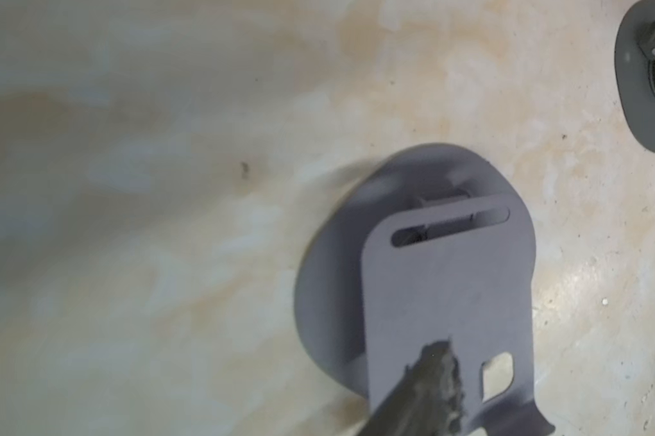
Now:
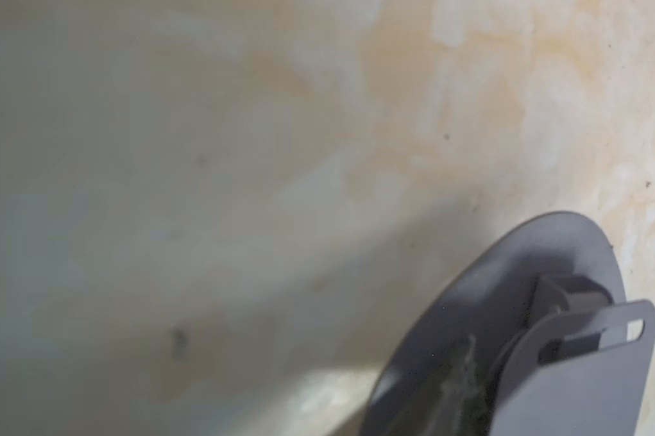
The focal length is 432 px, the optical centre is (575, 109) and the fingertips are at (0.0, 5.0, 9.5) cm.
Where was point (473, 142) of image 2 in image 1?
[411, 88]
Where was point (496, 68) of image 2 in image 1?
[425, 45]
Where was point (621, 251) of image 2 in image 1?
[542, 183]
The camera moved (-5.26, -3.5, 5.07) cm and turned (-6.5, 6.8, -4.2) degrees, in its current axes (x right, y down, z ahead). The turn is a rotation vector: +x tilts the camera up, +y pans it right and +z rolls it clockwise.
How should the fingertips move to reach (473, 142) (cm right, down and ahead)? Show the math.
In image 1: (411, 88)
Lens distortion: small
With the camera's turn undone = (411, 88) rotated by (6.5, -6.8, 4.2) degrees = (350, 21)
Disparity in x = 350 - 473 = -123 px
Pixels from centre = 350 - 575 = -225 px
Depth = (focal length · move right - pixels from centre · move ahead) / disparity = (432 · (-5.26) - (-225) · 5.07) / (-123) = (-2272.32 - (-1140.75)) / (-123) = -1131.57 / (-123) = 9.2 cm
Right of the camera = (x - centre x) · depth / focal length = (473 - 575) · 9.2 / 432 = -2.2 cm
Down from the camera = (y - centre y) · depth / focal length = (142 - 109) · 9.2 / 432 = 0.7 cm
Offset = (right, down, depth) - fingertips = (-2.2, 0.7, 9.2) - (0.0, 5.0, 9.5) = (-2.2, -4.3, -0.3) cm
If I closed now, would that point be between the fingertips? no
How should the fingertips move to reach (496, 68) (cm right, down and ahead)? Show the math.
In image 1: (425, 45)
Lens distortion: small
With the camera's turn undone = (425, 45) rotated by (6.5, -6.8, 4.2) degrees = (367, -25)
Disparity in x = 367 - 496 = -129 px
Pixels from centre = 367 - 575 = -208 px
Depth = (focal length · move right - pixels from centre · move ahead) / disparity = (432 · (-5.26) - (-208) · 5.07) / (-129) = (-2272.32 - (-1054.56)) / (-129) = -1217.76 / (-129) = 9.4 cm
Right of the camera = (x - centre x) · depth / focal length = (496 - 575) · 9.4 / 432 = -1.7 cm
Down from the camera = (y - centre y) · depth / focal length = (68 - 109) · 9.4 / 432 = -0.9 cm
Offset = (right, down, depth) - fingertips = (-1.7, -0.9, 9.4) - (0.0, 5.0, 9.5) = (-1.7, -5.9, -0.1) cm
If I closed now, would that point be between the fingertips? no
